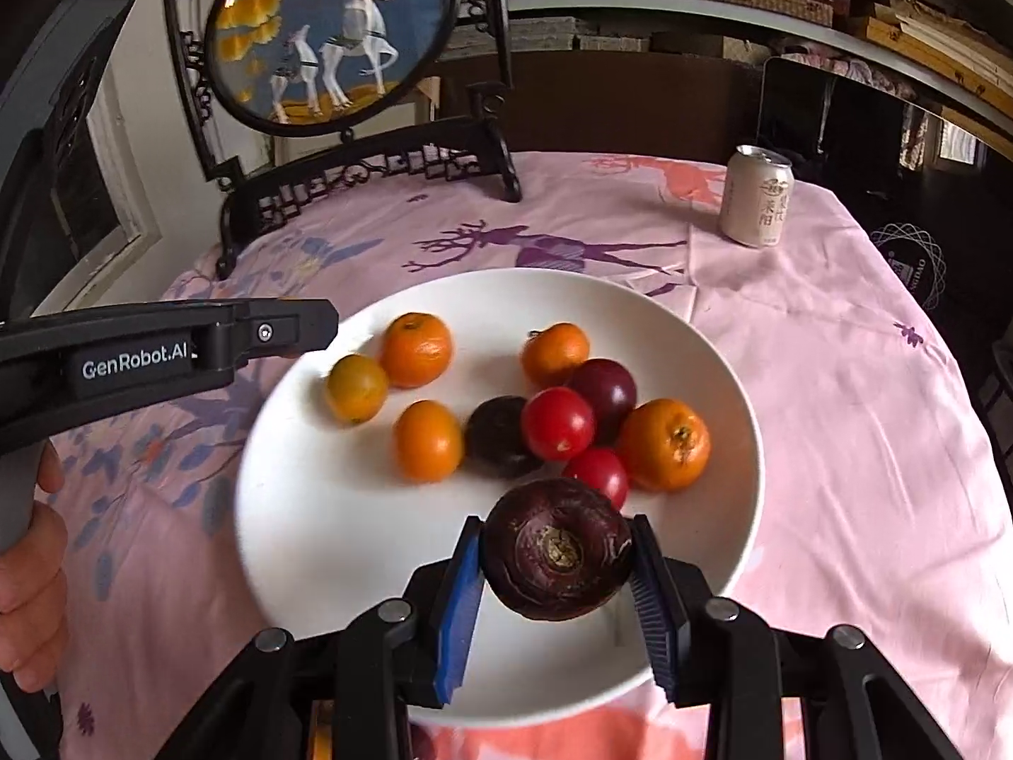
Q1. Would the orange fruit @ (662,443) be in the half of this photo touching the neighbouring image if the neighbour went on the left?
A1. no

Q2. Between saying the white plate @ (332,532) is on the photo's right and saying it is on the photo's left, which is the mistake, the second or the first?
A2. the first

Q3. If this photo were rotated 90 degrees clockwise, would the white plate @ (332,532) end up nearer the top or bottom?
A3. top

